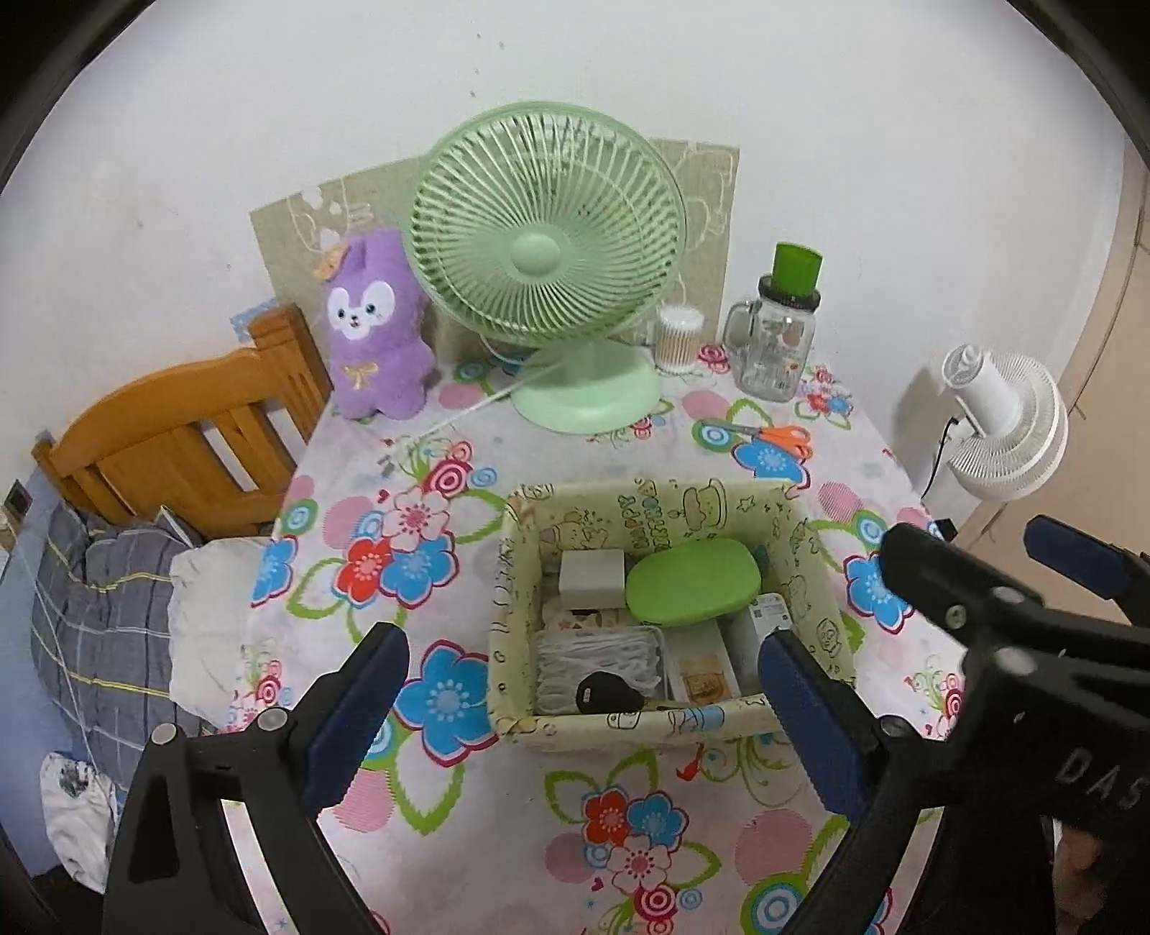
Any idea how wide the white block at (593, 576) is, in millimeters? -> 45 mm.
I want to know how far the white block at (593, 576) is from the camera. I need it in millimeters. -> 303 mm.
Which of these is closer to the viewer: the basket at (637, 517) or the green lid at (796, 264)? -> The basket.
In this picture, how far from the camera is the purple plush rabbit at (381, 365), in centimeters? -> 43.9 cm.
